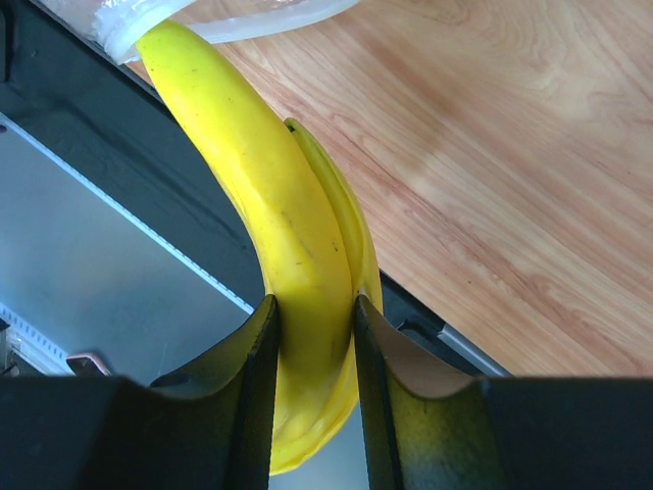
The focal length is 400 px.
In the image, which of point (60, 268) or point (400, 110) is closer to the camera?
point (400, 110)

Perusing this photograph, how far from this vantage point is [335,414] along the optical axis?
0.14 meters

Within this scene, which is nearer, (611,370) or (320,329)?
(320,329)

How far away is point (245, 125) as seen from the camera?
0.399 feet

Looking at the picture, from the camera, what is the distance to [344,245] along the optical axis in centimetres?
13.5

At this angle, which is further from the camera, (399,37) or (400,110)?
(400,110)

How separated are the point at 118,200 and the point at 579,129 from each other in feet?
1.24

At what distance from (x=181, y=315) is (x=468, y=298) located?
306 millimetres

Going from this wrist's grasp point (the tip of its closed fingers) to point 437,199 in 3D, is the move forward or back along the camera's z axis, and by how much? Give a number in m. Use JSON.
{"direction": "forward", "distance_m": 0.120}

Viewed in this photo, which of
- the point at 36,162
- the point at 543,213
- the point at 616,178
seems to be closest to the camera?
the point at 616,178

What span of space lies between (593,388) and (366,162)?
0.811 ft

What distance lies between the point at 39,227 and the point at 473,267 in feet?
1.56

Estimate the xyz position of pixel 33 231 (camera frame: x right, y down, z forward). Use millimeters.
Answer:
(-346, -14, 467)

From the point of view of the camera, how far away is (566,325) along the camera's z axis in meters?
0.28

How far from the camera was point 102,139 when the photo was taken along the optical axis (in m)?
0.35

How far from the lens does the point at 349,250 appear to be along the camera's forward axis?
137 mm

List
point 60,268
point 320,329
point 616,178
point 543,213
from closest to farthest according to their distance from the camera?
1. point 320,329
2. point 616,178
3. point 543,213
4. point 60,268

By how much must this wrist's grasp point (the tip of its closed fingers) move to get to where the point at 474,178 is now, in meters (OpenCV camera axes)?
(0.099, -0.062, 0.103)

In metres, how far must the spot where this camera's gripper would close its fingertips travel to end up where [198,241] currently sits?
0.25

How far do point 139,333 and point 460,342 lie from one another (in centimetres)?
38.2

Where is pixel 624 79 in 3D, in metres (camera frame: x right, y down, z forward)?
(0.155, -0.084, 0.200)

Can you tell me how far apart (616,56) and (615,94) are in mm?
19

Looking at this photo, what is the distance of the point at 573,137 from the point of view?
0.22 metres

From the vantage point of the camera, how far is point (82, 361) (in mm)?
565

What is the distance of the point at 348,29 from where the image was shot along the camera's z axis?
0.24 m

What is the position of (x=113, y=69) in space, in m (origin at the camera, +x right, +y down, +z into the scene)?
(-0.167, -0.139, 0.313)

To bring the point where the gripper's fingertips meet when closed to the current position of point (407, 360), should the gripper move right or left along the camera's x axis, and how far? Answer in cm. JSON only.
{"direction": "right", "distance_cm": 2.0}
